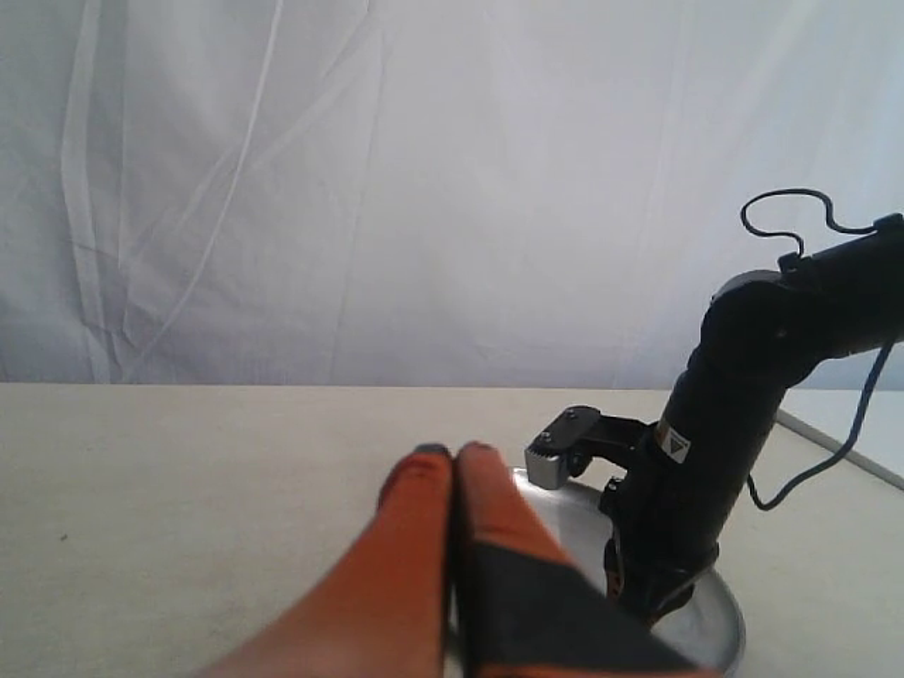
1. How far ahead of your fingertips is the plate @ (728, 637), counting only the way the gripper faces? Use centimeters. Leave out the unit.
25.5
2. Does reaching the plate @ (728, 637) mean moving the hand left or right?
right
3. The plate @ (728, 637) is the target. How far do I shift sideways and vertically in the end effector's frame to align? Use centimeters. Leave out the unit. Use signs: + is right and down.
[18.1, 29.3]
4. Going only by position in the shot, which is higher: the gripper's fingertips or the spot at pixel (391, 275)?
the spot at pixel (391, 275)
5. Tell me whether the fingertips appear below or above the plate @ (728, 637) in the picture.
above
